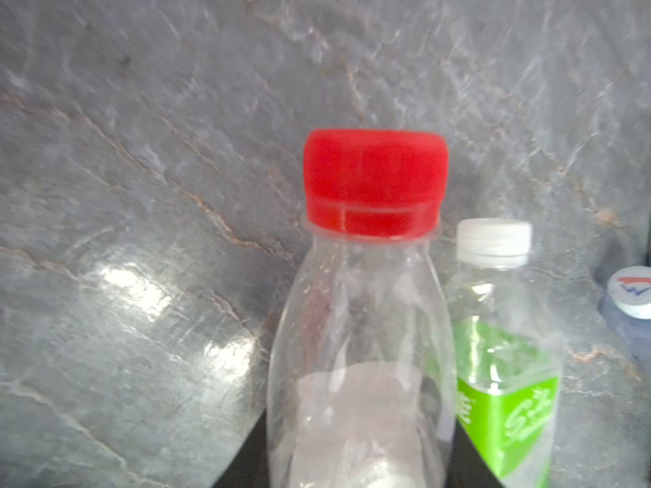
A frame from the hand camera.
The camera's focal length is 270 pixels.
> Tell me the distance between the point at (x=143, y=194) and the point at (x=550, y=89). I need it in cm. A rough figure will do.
Around 23 cm.
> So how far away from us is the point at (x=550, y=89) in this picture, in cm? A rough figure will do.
The camera is 16 cm from the point at (x=550, y=89).
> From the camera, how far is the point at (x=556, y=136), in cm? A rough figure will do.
Estimated at 17 cm.
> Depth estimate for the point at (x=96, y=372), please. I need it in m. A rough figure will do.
Around 0.12 m.
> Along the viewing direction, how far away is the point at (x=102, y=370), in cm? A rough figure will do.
12 cm.
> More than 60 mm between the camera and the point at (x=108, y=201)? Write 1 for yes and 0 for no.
1
